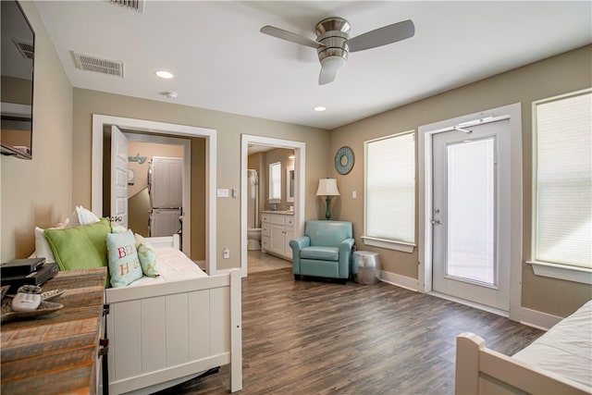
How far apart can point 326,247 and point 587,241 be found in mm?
2773

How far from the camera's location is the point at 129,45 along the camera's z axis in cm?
227

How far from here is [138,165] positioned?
552 centimetres

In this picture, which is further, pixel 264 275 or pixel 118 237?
pixel 264 275

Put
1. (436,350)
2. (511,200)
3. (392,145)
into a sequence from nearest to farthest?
(436,350)
(511,200)
(392,145)

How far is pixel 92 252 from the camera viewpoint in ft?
5.63

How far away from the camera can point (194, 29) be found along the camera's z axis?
2.04 m

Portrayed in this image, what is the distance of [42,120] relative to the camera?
1.99 m

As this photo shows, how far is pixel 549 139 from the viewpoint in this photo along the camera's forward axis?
2.48 meters

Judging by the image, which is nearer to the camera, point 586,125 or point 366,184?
point 586,125

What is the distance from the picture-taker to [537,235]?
2.55 meters

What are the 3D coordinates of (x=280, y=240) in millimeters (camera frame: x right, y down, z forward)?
(-306, 871, 5559)

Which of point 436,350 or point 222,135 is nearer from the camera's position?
point 436,350

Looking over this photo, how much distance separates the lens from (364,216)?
4.34 meters

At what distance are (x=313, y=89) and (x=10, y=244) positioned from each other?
2.82 meters

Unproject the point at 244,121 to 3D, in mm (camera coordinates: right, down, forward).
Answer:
(-774, -1143, 4180)

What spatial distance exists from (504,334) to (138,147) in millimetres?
6237

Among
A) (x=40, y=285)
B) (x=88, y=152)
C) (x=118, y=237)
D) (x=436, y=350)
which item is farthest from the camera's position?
(x=88, y=152)

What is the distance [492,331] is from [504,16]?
2508 mm

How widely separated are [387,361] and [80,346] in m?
1.97

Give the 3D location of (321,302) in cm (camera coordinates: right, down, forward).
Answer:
(29, 119, 314)

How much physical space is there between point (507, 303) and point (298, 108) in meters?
3.29

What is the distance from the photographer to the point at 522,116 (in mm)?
2615
